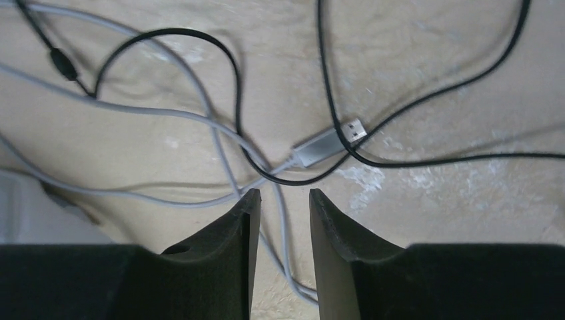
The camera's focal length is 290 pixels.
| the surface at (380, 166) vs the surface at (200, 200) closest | the surface at (380, 166) |
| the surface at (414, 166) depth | 18 cm |
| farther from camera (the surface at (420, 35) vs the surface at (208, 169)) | the surface at (208, 169) |
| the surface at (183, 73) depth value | 19 cm |
